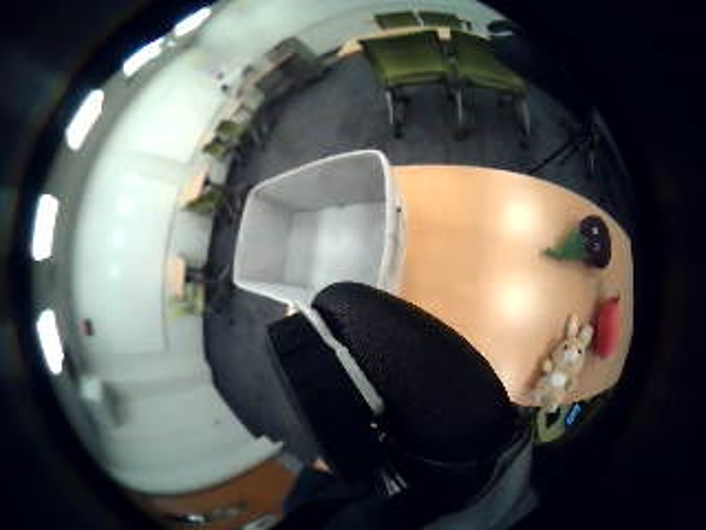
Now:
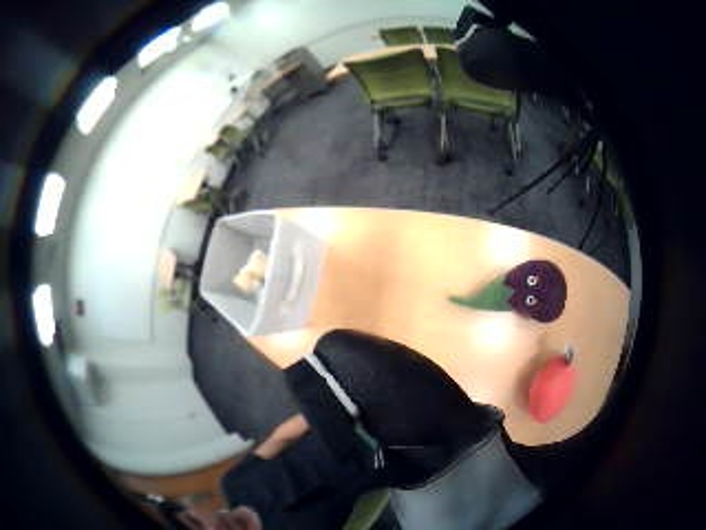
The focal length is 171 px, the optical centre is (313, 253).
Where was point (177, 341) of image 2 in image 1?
[194, 347]
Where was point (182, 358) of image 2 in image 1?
[200, 364]
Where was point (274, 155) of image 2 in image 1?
[278, 146]
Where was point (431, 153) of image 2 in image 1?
[447, 129]
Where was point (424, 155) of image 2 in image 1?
[441, 132]
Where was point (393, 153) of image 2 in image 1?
[408, 131]
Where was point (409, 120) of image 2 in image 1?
[419, 98]
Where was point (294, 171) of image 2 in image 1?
[303, 158]
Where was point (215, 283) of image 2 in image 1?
[253, 274]
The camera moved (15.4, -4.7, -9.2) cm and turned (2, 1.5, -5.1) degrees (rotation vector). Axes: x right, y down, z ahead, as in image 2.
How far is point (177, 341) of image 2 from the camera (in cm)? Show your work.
In image 1: (194, 347)
Lens distortion: too large to triangulate
Depth ≈ 238.1 cm
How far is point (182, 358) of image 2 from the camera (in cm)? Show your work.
In image 1: (200, 364)
Lens distortion: too large to triangulate
Depth ≈ 239.2 cm
